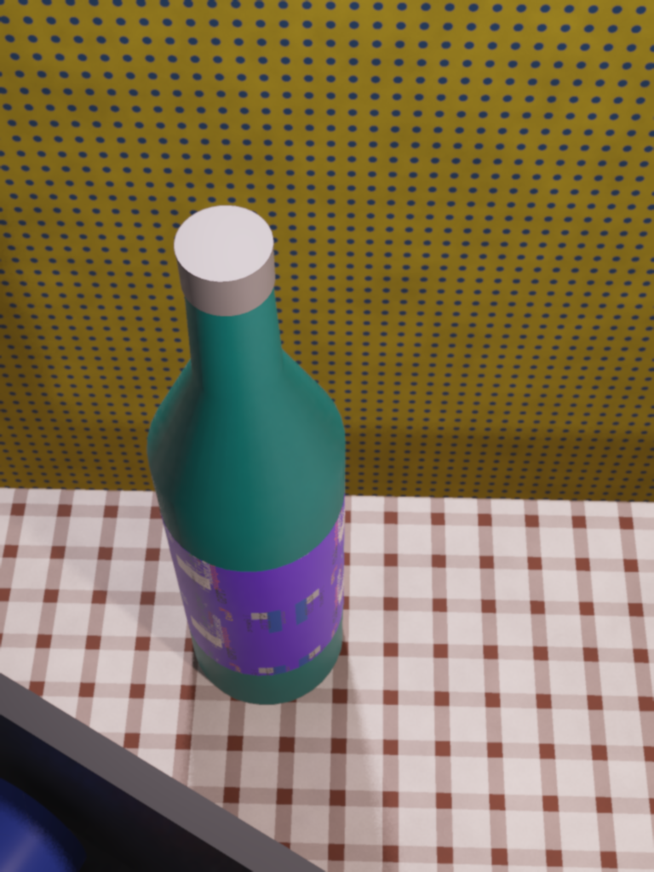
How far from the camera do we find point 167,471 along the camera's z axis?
1.518ft

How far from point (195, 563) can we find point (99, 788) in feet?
0.312

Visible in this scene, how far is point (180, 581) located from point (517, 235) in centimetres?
48.4

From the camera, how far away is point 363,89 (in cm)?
81.3

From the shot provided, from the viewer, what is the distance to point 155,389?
3.658 ft

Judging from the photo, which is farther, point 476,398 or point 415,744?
point 476,398

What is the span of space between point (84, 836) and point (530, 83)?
52.7 cm

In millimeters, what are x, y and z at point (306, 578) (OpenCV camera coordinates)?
(-8, 58, 513)

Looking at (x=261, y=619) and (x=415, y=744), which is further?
(x=415, y=744)

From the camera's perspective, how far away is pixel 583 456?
3.906 ft

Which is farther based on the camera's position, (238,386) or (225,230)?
(238,386)

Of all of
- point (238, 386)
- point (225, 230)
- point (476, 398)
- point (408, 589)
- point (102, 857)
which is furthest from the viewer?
point (476, 398)

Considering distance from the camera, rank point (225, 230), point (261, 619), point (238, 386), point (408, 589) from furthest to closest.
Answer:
point (408, 589)
point (261, 619)
point (238, 386)
point (225, 230)

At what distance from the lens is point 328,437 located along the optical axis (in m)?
0.466

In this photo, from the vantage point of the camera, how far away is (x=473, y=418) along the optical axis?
114.1 cm

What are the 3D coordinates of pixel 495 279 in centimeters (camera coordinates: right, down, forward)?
(13.0, -12.1, 97.2)

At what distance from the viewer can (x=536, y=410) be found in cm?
112.6

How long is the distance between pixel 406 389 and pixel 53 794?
0.638m

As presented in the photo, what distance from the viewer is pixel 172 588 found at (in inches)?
25.67

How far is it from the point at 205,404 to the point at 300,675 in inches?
8.14

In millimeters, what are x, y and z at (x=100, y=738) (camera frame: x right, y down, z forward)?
(-79, 105, 436)

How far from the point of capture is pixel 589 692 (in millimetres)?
621

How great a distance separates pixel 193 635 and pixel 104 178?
0.417 meters
